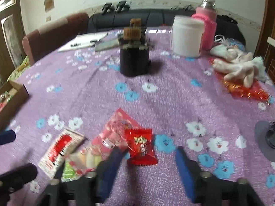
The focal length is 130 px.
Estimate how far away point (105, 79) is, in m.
0.233
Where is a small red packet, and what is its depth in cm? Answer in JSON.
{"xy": [142, 146], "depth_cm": 13.0}
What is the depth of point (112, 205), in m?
0.101
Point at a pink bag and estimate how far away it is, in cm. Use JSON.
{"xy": [111, 134], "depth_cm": 13.8}
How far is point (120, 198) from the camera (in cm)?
10.7
